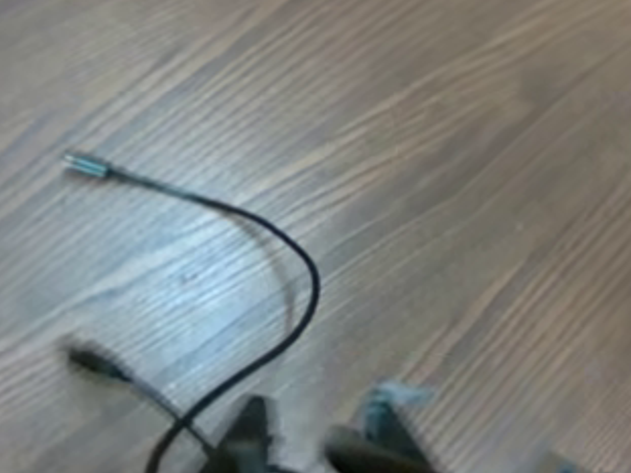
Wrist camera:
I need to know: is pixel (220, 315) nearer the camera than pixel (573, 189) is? Yes
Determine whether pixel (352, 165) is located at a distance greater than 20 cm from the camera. Yes
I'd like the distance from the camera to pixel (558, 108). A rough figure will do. 55 cm
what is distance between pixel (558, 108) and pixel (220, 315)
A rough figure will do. 33 cm
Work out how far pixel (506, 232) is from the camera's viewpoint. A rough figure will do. 51 cm
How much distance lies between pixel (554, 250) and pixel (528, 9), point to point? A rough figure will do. 22 cm
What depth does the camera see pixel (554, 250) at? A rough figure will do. 52 cm
